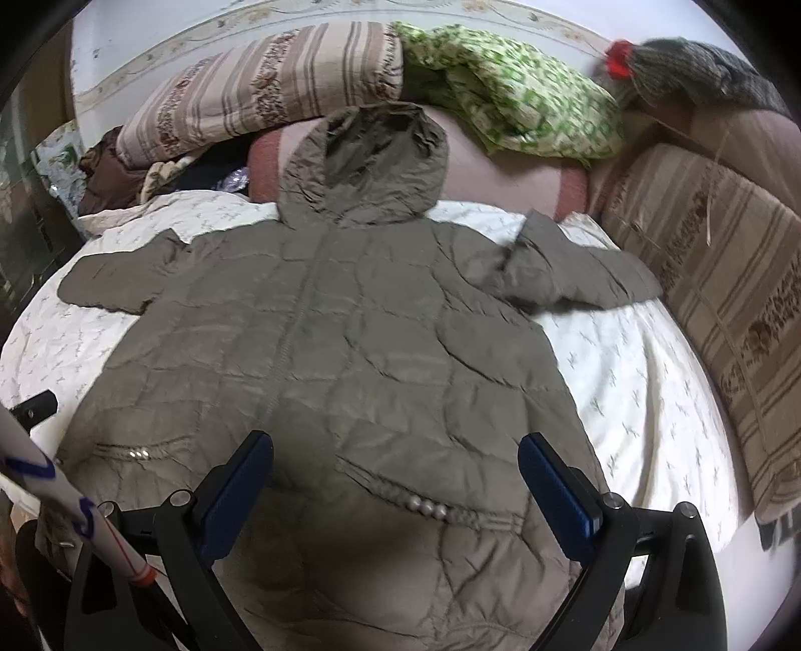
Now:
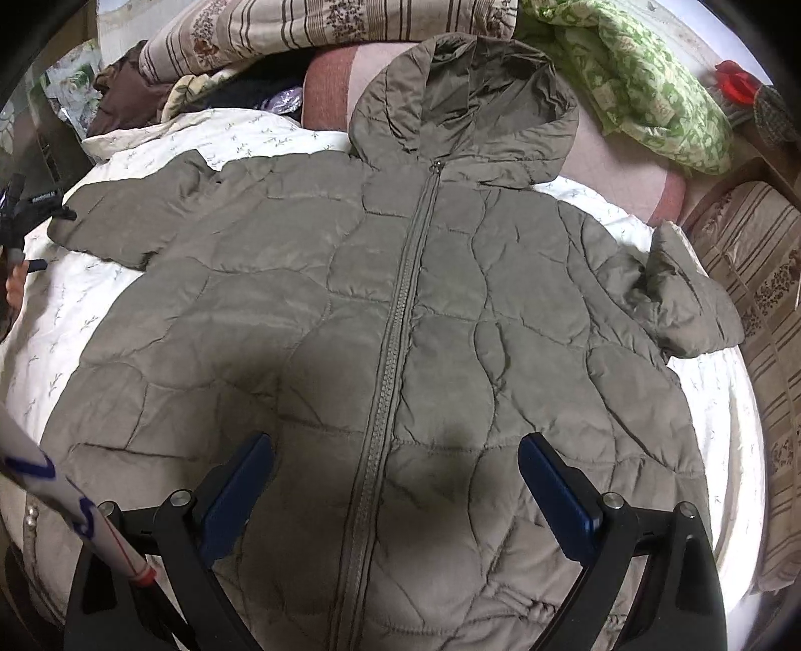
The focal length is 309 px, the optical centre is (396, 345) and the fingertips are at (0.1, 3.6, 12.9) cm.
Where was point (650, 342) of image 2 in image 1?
[500, 304]
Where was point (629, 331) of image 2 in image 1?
[477, 300]
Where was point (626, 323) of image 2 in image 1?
[473, 294]
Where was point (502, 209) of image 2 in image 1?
[382, 239]
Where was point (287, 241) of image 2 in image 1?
[232, 284]
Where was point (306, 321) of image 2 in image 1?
[240, 326]
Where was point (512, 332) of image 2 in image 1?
[371, 316]
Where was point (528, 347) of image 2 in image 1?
[382, 323]
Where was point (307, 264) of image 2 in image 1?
[243, 296]
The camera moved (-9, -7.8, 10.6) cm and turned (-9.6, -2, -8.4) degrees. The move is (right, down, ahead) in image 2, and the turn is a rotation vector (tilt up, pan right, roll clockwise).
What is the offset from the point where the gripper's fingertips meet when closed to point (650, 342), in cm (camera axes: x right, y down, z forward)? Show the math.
Match in image 1: (500, 304)
Lens distortion: too large to triangulate
Depth ≈ 20.9 cm
Right of the camera ≈ 23.0 cm
Down from the camera ≈ -0.3 cm
Offset = (right, down, depth) − fingertips = (23.0, -0.3, 20.9) − (0.1, 3.6, 12.9) = (22.9, -3.9, 8.0) cm
Between the fingers? no
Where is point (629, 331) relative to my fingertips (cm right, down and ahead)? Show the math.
Match in image 1: (477, 300)
Lens distortion: too large to triangulate
Depth ≈ 21.6 cm
Right of the camera ≈ 20.7 cm
Down from the camera ≈ -1.3 cm
Offset = (right, down, depth) − fingertips = (20.7, -1.3, 21.6) − (0.1, 3.6, 12.9) = (20.6, -4.9, 8.7) cm
Between the fingers? no
